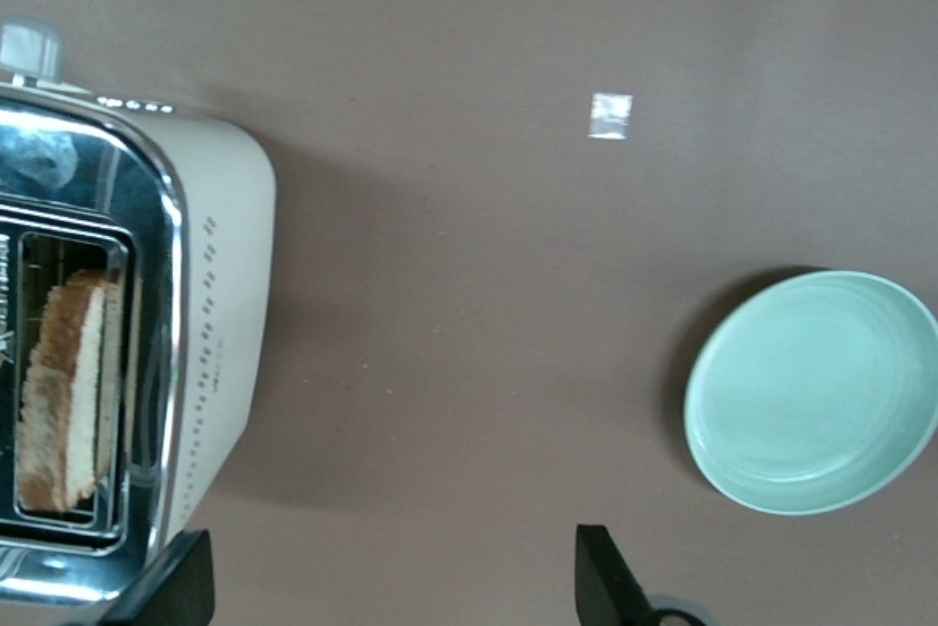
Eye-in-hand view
Is the mint-green plate at (813, 396) farther from the camera than the slice? Pick farther if so, closer if not.
a) closer
b) farther
Answer:
b
In this frame, does nudging the slice right put more distance between it and the gripper?
a) Yes
b) No
Answer:
b
Left or right: which way does the mint-green plate at (813, 396) travel to reach the slice in this shot?
a) right
b) left
Answer:
b
Horizontally in the frame, is the toaster to the right or left of the hand?
a) left
b) right
Answer:
a
Up or down in the image: which way must the toaster move to reach the mint-green plate at (813, 396)?
a) down
b) up
Answer:
a
